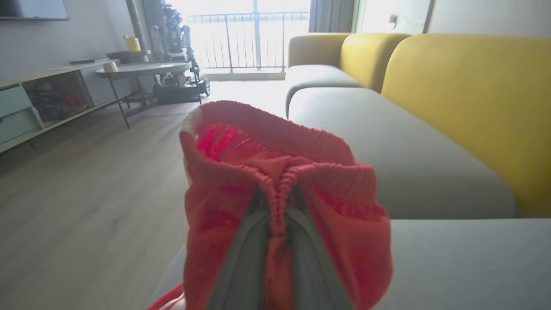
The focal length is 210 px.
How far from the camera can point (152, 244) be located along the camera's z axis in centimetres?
79.1

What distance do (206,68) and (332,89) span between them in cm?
273.7

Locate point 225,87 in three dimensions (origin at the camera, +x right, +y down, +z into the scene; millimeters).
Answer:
(-675, -862, 2954)

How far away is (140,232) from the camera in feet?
2.75

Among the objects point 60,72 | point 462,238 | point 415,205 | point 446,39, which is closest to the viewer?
point 462,238

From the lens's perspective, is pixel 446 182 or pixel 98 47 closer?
pixel 446 182

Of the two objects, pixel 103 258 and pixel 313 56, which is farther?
pixel 313 56

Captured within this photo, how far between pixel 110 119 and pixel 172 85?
0.74 metres

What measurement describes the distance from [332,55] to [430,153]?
1.97 meters

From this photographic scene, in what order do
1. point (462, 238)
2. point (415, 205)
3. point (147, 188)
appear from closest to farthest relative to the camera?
1. point (462, 238)
2. point (415, 205)
3. point (147, 188)

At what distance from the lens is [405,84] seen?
1.08m

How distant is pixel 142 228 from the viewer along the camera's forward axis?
85.6 centimetres

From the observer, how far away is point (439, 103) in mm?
833

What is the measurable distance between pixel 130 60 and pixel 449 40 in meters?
2.55

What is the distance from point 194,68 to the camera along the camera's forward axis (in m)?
2.42

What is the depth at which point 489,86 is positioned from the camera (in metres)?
0.62

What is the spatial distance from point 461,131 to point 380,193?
18.91 inches

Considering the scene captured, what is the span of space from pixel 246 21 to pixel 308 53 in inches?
52.76

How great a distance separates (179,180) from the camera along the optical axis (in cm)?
112.9

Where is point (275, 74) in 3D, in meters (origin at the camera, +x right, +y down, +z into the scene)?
(0.034, -1.130, 3.217)

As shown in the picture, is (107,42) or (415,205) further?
(107,42)

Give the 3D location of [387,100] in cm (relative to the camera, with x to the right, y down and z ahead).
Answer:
(58.8, -25.1, 107.8)

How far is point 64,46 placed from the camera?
5.838ft
